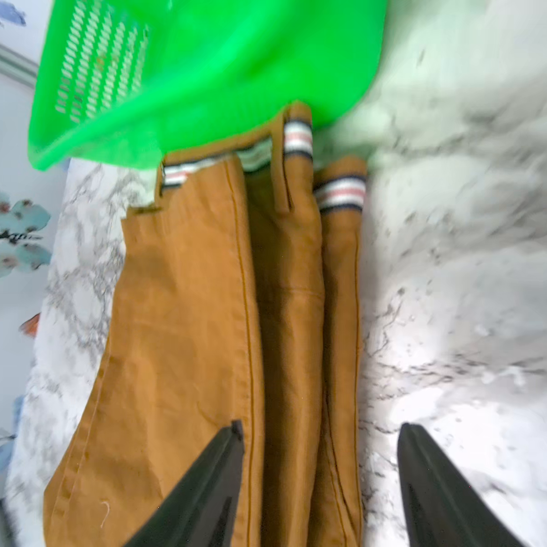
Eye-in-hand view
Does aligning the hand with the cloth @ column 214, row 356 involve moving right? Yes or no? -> no
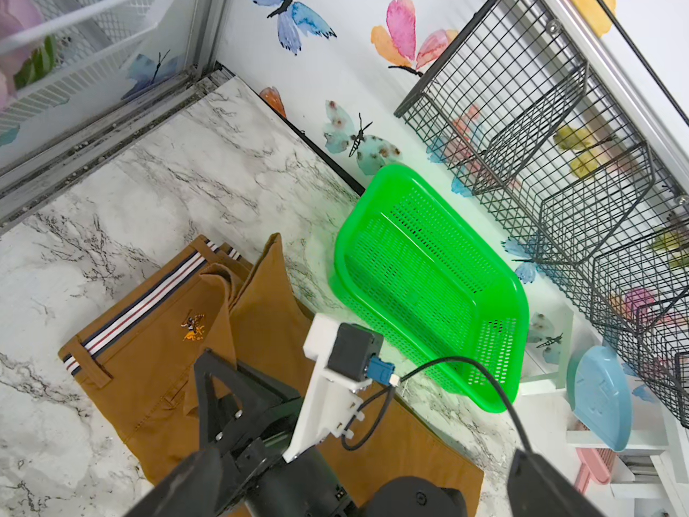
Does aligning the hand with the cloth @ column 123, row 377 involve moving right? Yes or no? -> no
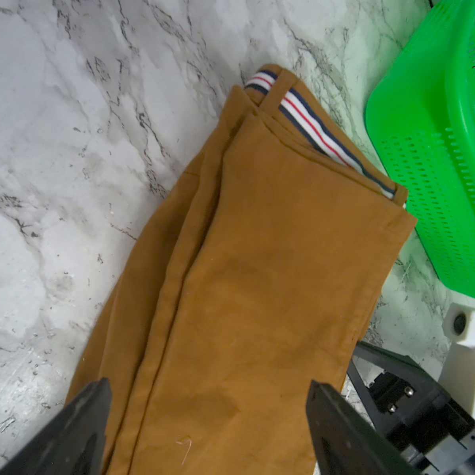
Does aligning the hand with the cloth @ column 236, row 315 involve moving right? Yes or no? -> yes
